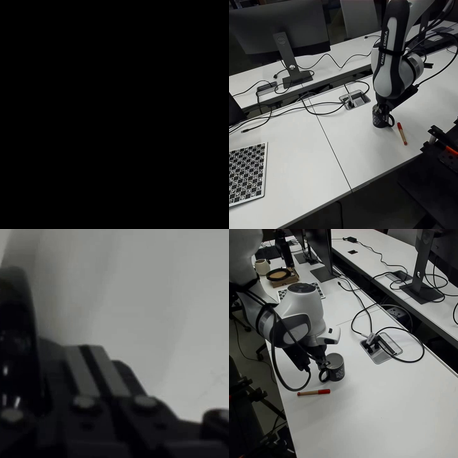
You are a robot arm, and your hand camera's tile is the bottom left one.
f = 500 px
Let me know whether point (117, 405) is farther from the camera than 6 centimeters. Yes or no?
yes
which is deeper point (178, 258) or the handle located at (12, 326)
point (178, 258)
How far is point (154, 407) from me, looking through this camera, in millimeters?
134 millimeters
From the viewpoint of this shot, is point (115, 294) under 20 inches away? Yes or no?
yes
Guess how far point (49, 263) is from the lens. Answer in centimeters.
22.6 centimeters
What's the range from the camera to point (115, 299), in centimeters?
23.8 centimeters
